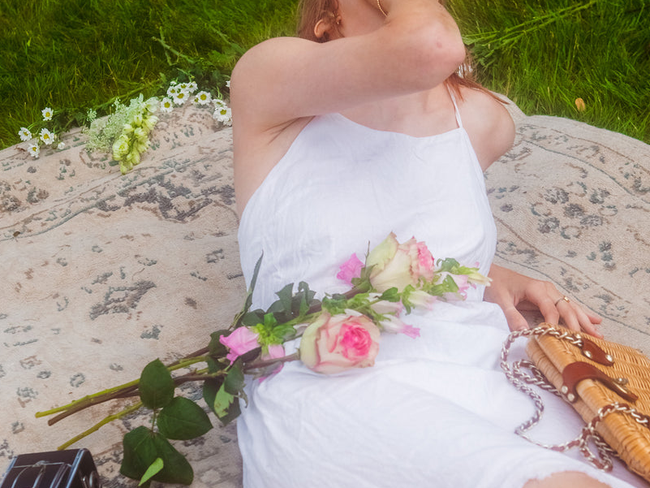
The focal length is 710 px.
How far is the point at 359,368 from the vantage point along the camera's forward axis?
1486 millimetres

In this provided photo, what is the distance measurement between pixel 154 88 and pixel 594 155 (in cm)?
203

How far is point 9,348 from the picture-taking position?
218cm

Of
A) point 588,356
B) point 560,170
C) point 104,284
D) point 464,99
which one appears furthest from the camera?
point 560,170

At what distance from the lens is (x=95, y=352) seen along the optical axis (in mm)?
2173

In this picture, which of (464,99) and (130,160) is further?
(130,160)

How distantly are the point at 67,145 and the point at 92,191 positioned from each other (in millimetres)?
382

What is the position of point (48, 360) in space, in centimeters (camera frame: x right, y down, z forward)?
(-83, 35, 213)

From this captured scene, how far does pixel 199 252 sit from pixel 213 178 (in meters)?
0.50

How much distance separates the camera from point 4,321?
2.32m

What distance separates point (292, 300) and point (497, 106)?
1.00 m

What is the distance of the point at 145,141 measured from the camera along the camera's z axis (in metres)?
3.10

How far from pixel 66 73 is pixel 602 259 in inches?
102

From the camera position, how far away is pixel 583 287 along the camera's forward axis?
8.24 feet

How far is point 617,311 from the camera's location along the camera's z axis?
2.41 m

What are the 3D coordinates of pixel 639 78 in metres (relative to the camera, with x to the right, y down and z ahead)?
(1.48, -0.78, 3.31)

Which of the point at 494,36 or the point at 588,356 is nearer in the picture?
the point at 588,356

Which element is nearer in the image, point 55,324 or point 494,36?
point 55,324

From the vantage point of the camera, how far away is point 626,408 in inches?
52.7

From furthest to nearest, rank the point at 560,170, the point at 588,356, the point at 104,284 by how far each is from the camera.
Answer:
the point at 560,170 > the point at 104,284 > the point at 588,356

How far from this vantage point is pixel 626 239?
2656mm

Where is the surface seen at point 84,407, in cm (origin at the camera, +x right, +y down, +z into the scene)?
(-56, 38, 165)

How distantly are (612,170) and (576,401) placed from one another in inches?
68.6
